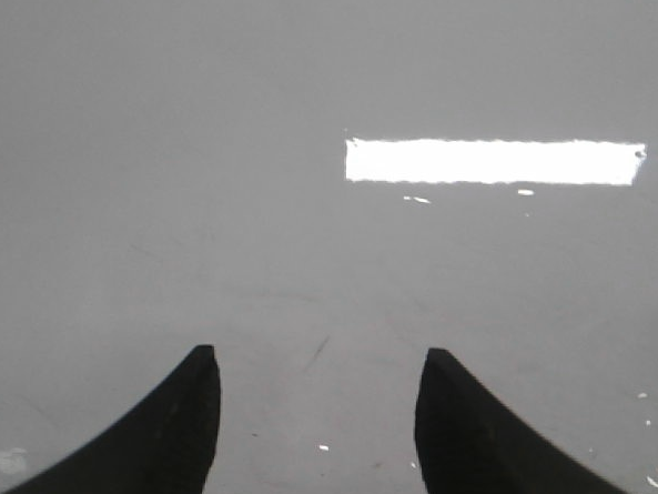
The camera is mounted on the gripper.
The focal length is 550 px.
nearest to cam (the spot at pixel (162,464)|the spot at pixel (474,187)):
The spot at pixel (162,464)
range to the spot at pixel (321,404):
22.0 cm
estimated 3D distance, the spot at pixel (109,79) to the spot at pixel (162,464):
21.6 cm
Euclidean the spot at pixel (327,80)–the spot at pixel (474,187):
8.4 cm
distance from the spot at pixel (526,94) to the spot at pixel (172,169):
17.0 cm
